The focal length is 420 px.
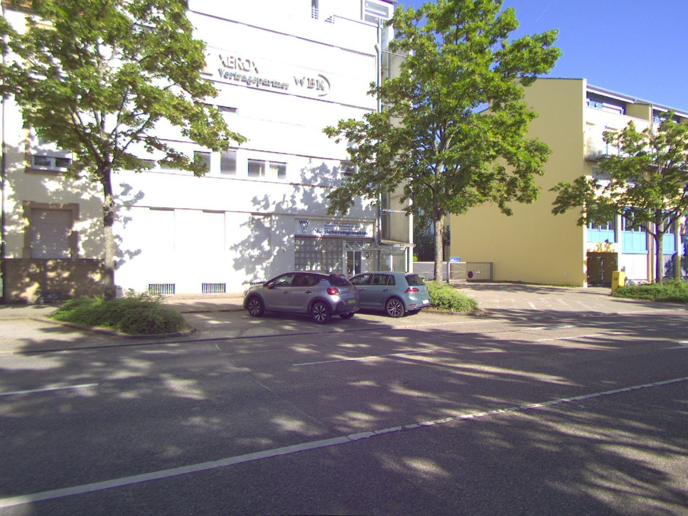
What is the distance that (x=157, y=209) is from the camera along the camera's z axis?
60.4 feet

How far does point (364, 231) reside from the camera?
2329 centimetres

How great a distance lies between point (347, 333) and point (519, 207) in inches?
1180

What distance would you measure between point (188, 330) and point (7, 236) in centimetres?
1078

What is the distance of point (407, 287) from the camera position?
45.8 ft

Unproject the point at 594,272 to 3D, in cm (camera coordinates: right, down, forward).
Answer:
(1981, 113, 3436)

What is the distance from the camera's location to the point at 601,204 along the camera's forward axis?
23.6 metres

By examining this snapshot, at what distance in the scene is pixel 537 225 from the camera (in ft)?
112

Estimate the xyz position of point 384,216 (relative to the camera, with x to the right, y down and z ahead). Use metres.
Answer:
(2.46, -2.45, 26.40)

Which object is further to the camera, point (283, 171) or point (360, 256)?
point (360, 256)

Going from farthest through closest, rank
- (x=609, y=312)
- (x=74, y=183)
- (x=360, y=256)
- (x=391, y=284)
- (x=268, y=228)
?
(x=360, y=256), (x=268, y=228), (x=74, y=183), (x=609, y=312), (x=391, y=284)

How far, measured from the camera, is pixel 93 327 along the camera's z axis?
10.1 m

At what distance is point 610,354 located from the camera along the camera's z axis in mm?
7481

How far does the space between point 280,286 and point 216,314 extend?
2.22 meters

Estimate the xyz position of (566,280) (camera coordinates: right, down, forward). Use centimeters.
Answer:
(1648, 162, 3210)

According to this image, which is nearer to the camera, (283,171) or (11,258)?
(11,258)

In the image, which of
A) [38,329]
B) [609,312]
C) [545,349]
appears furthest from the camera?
[609,312]

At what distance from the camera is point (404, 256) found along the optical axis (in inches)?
958

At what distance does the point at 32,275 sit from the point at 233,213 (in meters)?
8.31

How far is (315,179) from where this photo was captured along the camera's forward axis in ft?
71.5

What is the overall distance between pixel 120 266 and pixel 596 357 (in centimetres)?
1720

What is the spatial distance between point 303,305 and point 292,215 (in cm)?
947

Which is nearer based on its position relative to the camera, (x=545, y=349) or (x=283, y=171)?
(x=545, y=349)
